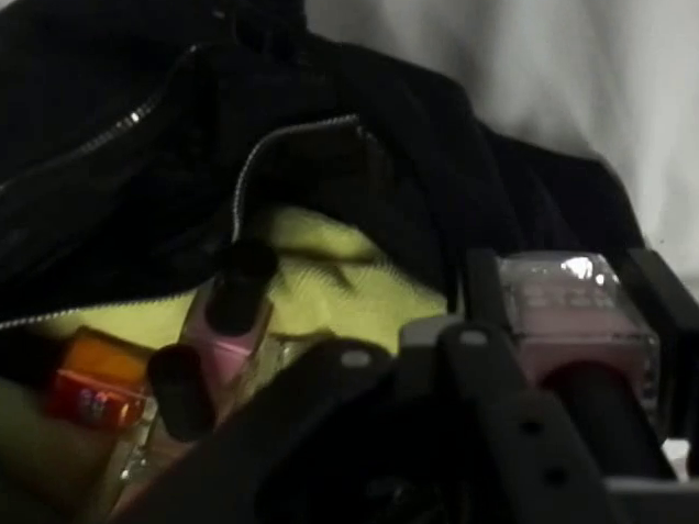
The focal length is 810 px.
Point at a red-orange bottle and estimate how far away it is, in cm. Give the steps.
Pixel: (96, 385)
Edges: (85, 426), (116, 341)
Apparent size = sqrt((116 - 85)^2 + (426 - 341)^2) = 90 px
Real size: about 3.3 cm
Distance from the camera = focal length * real size / apparent size = 810 * 3.3 / 90 = 29.7 cm
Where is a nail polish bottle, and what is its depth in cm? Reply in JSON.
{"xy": [584, 335], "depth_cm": 14.1}
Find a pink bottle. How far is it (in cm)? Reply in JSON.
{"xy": [226, 346], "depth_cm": 27.2}
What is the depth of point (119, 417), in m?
0.30
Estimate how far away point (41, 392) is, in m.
0.30
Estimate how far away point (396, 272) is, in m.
0.29
